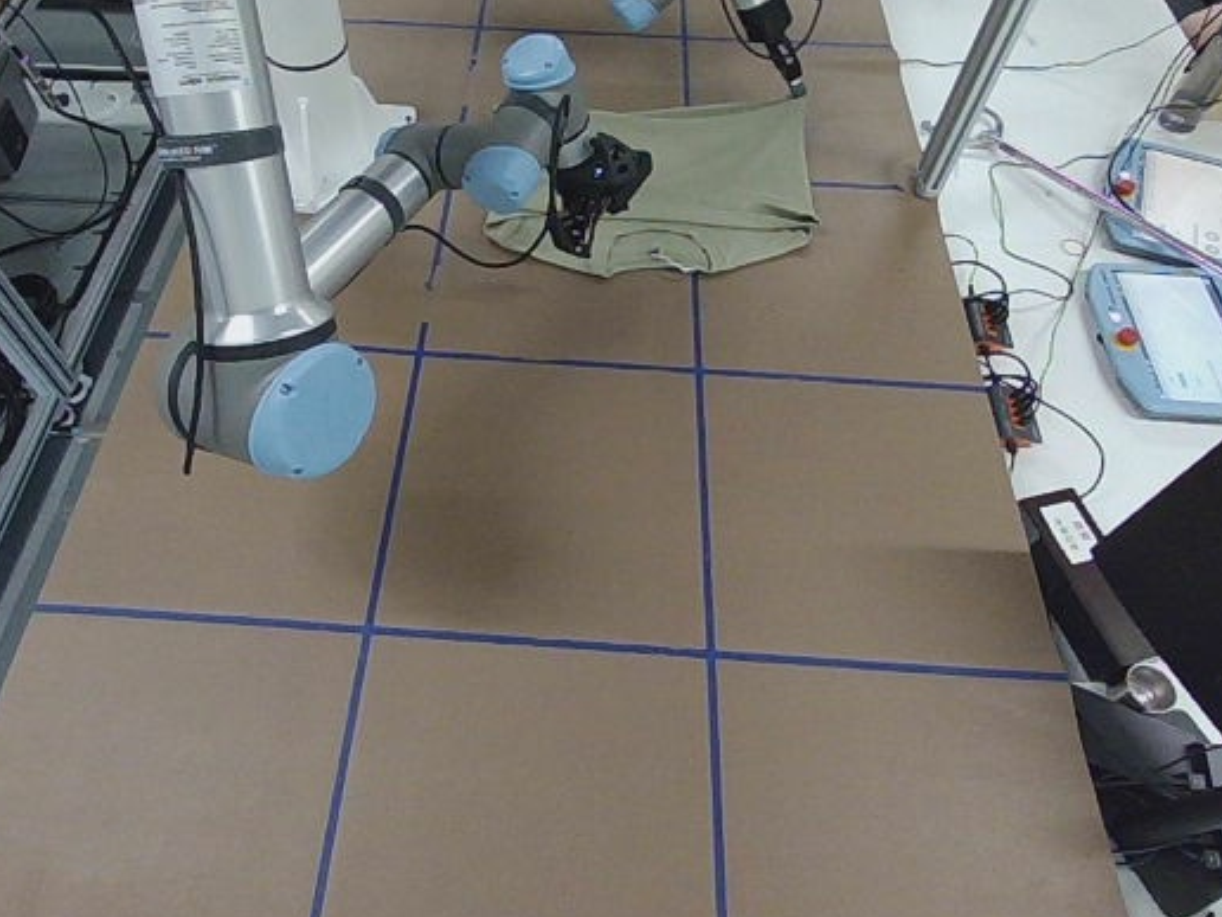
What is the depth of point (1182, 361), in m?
1.342
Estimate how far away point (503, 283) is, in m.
1.327
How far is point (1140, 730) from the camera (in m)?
1.015
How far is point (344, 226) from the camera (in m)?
0.918
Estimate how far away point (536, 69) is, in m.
0.944
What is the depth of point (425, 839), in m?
0.894
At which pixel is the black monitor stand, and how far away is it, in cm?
(1166, 799), 97.3 cm
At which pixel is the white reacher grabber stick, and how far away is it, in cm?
(1114, 209), 152.6 cm
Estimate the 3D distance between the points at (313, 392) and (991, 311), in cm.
112.7
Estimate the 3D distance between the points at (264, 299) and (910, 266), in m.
1.040
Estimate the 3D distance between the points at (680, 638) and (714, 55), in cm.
113.4
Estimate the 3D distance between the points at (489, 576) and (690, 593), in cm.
24.3
